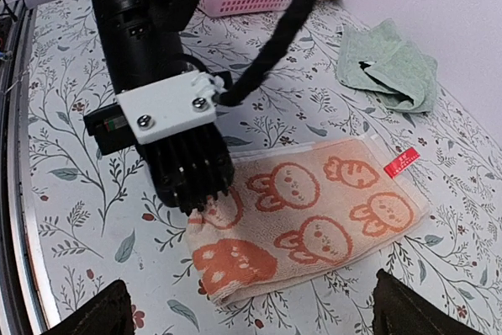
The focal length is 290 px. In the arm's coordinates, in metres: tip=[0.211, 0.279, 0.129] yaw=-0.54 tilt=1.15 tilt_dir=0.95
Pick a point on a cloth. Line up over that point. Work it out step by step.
Cloth: at (307, 210)
Going straight down, the gripper lands at: (224, 326)
Error right in the image ≈ 0.071 m
Error up in the image ≈ 0.098 m
Image right, in the arm's axes = (cos(yaw), sin(yaw)) = (cos(-0.54), sin(-0.54)) = (0.858, -0.514)
Image up, in the arm's axes = (-sin(yaw), cos(yaw)) = (0.514, 0.858)
Move = error right * image right + error up * image up = 0.071 * (0.858, -0.514) + 0.098 * (0.514, 0.858) = (0.111, 0.048) m
Goal = tip + move = (0.211, 0.279) + (0.111, 0.048) = (0.322, 0.327) m
Length of the move = sqrt(0.111^2 + 0.048^2) = 0.121 m
Lined up before the move (within 0.02 m)? 0.121 >= 0.02, so no
